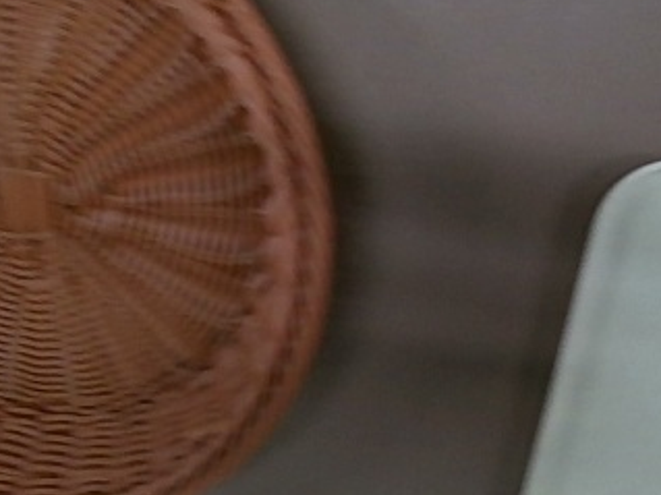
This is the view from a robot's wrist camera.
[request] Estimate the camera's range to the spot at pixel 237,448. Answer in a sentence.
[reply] It's roughly 14 inches from the lens.
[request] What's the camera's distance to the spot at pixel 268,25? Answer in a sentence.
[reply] I'd say 14 inches.
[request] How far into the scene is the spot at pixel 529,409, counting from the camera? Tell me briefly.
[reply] Around 15 inches.
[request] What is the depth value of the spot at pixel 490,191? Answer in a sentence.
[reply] I'd estimate 14 inches.
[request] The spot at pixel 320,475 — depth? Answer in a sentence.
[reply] The depth is 16 inches.
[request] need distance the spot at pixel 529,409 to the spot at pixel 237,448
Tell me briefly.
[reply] Looks like 5 inches.
